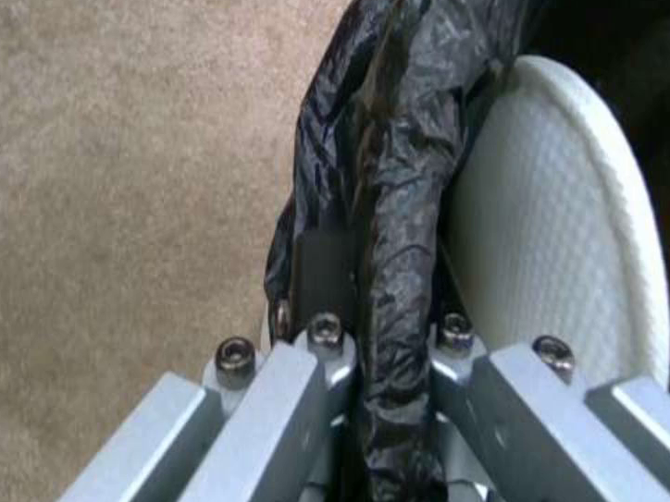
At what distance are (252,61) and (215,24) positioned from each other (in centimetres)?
4.7

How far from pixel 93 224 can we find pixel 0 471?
13.9 centimetres

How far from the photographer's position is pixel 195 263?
1.180ft

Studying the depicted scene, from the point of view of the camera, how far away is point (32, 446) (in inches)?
11.63

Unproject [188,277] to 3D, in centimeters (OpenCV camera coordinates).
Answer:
(-11.6, 1.6, 35.5)

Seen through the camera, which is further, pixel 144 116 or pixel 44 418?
pixel 144 116

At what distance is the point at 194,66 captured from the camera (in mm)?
411

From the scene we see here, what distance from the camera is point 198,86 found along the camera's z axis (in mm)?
406

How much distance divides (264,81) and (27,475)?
298 mm

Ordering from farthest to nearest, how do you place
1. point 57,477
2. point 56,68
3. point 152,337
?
point 56,68 → point 152,337 → point 57,477

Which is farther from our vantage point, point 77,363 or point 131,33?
point 131,33

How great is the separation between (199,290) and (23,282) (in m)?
0.12

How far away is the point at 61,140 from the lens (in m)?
0.36

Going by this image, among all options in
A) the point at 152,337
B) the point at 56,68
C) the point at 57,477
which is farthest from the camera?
the point at 56,68

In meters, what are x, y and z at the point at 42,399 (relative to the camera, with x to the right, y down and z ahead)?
(-0.200, 0.076, 0.304)

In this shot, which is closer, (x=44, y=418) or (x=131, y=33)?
(x=44, y=418)

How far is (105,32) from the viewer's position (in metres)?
0.40

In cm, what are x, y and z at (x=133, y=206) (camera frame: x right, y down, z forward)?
(-16.3, -2.7, 35.9)

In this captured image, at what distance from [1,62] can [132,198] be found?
0.14 m

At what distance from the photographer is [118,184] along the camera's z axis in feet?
1.18

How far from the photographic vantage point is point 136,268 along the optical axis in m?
0.35

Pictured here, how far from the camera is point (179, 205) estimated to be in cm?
37.0

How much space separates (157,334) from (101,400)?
5.0cm
